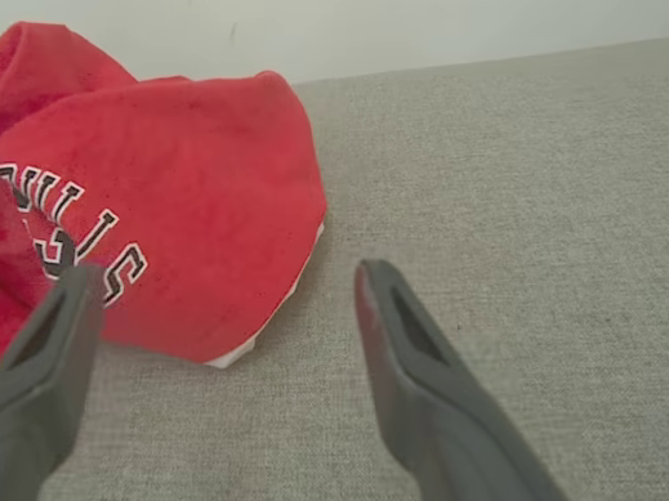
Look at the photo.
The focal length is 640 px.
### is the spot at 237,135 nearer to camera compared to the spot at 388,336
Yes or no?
no

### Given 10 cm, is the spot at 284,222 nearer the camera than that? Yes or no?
no

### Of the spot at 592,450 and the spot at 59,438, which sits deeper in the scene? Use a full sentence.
Of the spot at 592,450 and the spot at 59,438, the one farther from the camera is the spot at 592,450.

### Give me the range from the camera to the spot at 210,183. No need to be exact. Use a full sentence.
The spot at 210,183 appears at a camera distance of 21 cm.

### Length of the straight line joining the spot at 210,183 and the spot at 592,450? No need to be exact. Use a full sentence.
Measured point to point, the spot at 210,183 and the spot at 592,450 are 14 cm apart.

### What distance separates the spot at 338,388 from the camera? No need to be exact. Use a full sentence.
The distance from the camera to the spot at 338,388 comes out to 20 cm.

